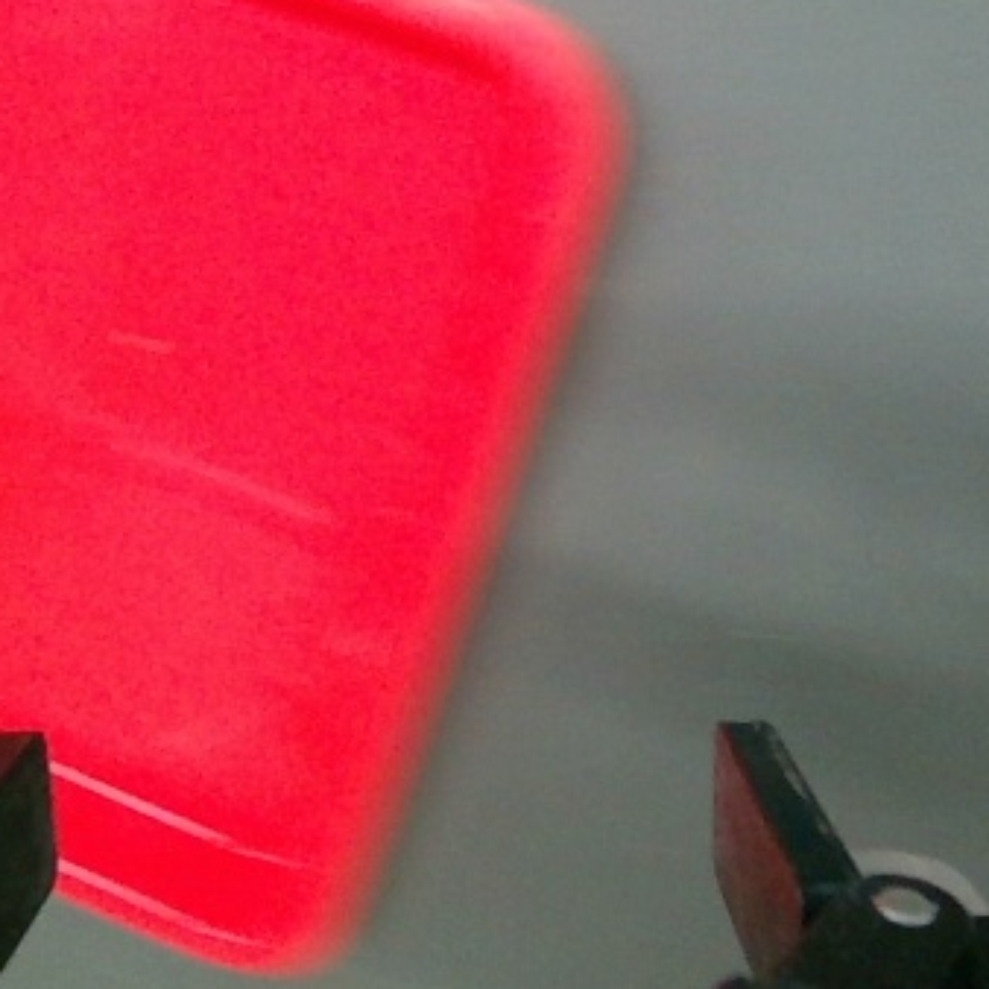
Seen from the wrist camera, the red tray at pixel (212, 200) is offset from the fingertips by 0.066 m to the left.
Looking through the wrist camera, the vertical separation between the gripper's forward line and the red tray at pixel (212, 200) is 0.098 m up.
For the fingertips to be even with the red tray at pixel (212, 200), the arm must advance 0.191 m.
